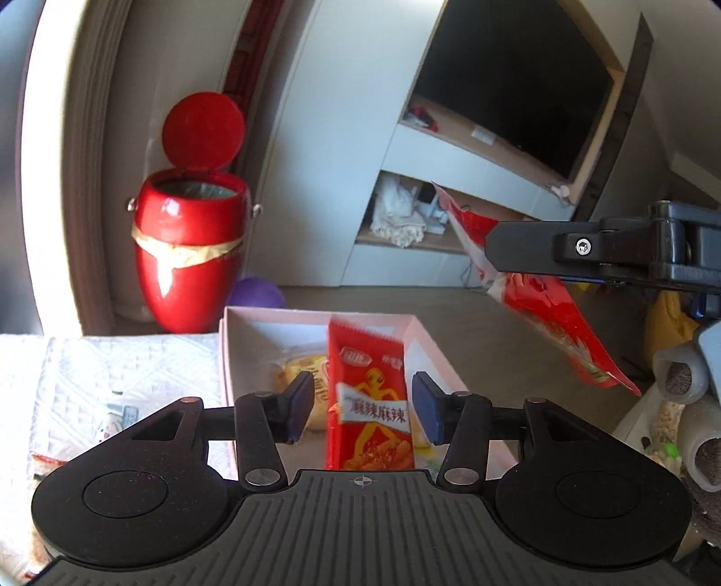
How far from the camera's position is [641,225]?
75mm

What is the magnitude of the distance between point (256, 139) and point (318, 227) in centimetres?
42.3

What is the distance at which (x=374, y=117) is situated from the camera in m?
1.106

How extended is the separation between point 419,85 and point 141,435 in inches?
58.32

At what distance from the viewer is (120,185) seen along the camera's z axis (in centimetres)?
69.2

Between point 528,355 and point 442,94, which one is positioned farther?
point 528,355

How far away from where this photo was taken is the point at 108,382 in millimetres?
228

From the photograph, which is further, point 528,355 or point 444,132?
point 528,355

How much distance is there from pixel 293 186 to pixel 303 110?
283 millimetres

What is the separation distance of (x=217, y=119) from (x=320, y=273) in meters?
0.879

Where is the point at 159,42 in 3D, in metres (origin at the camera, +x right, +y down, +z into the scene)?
(-0.500, -0.631, 0.537)

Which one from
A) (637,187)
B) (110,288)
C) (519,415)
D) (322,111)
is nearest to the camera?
(519,415)

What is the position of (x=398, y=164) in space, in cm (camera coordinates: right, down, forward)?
(14.6, -53.6, 128.4)

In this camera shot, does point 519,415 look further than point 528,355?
No

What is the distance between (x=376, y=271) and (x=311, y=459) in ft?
4.508

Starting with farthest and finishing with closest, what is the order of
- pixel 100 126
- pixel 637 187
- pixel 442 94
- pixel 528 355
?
pixel 637 187, pixel 528 355, pixel 442 94, pixel 100 126

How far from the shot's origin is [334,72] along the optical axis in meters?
0.940

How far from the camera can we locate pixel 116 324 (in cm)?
84.6

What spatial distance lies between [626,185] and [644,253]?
3709 mm

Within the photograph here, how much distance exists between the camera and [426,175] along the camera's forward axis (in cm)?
138.5

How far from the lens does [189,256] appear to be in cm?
56.9

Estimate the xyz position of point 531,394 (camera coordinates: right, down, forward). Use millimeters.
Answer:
(788, 449, 1384)

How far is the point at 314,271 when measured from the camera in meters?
1.426
